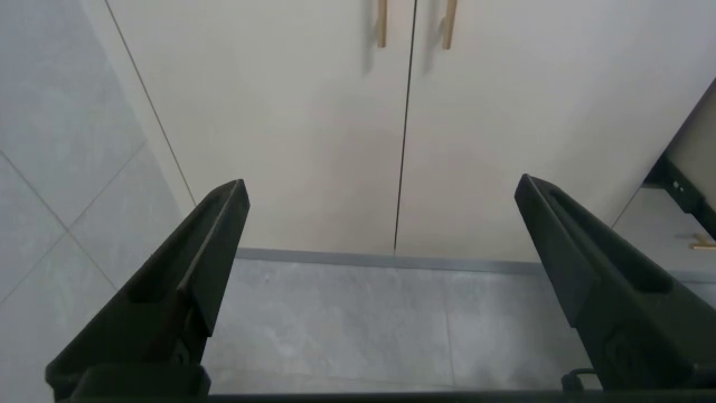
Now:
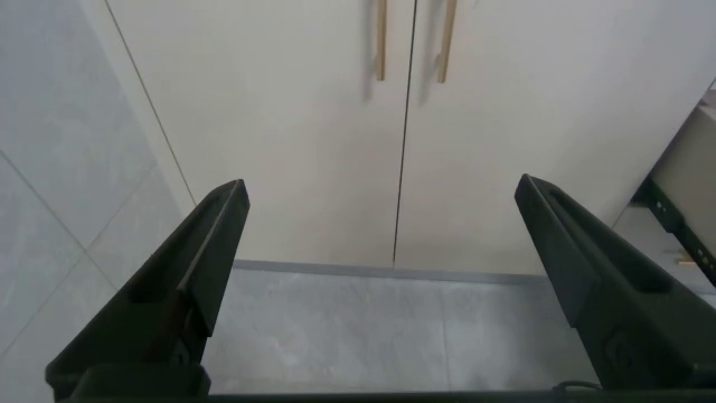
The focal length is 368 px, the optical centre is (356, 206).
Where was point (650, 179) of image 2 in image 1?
[665, 160]
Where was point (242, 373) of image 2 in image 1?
[237, 364]
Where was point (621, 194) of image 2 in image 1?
[631, 177]
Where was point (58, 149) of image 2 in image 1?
[35, 117]
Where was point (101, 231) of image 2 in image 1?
[85, 209]
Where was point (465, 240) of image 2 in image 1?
[470, 225]
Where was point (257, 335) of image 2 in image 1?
[254, 325]
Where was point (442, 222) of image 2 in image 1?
[446, 206]
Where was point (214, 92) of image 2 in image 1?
[205, 63]
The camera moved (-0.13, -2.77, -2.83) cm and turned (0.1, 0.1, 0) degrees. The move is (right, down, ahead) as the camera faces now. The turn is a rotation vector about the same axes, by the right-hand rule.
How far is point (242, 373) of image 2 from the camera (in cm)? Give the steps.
Match in image 1: (237, 364)
Lens distortion: small
With the camera's turn undone = (237, 364) rotated by (-0.1, -0.1, 0) degrees = (236, 365)
Parallax in y = 365 - 373 = -8 px, too small to triangulate
Depth by eye ≈ 73.9 cm
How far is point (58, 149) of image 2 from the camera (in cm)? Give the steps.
Match in image 1: (35, 117)
Lens distortion: small
With the camera's turn undone = (35, 117) rotated by (-0.1, -0.1, 0) degrees = (34, 118)
Parallax in y = 118 - 149 = -31 px
Pixels from centre = 118 - 206 = -88 px
Depth = (focal length · move down - pixels from centre · move ahead) / parallax = (368 · (-2.77) - (-88) · (-2.83)) / (-31) = (-1019.36 - 249.04) / (-31) = -1268.4 / (-31) = 40.9 cm
